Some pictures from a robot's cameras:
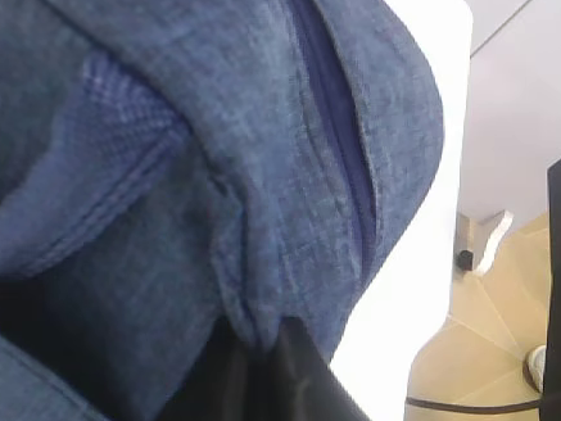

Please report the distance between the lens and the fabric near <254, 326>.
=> 100 mm.
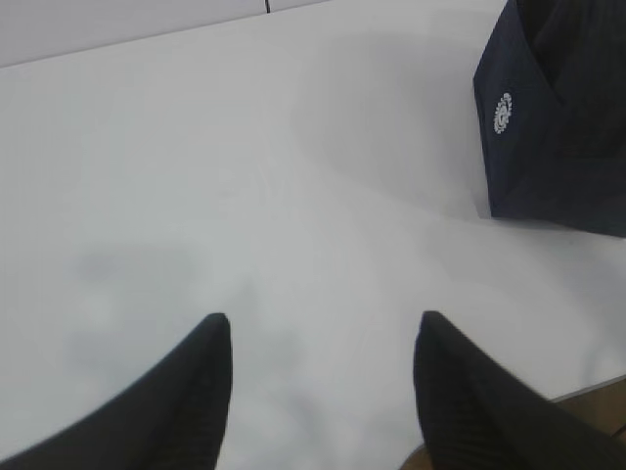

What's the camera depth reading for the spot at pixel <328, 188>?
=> 492 mm.
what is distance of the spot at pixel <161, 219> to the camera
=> 483 mm.
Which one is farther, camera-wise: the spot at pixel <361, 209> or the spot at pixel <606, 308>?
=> The spot at pixel <361, 209>.
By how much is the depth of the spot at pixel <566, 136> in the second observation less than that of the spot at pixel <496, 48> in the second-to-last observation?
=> 800 mm.
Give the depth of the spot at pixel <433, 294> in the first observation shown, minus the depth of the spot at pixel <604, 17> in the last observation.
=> 121 mm.
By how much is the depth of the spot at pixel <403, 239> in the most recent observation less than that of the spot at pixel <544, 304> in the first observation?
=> 1162 mm.
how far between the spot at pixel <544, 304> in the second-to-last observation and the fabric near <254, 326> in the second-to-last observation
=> 1659 mm.
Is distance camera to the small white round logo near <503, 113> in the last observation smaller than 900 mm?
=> Yep.
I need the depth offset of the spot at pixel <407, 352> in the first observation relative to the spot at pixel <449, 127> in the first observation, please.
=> -148 mm.
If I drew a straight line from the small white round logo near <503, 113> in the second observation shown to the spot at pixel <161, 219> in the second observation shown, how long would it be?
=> 339 mm.
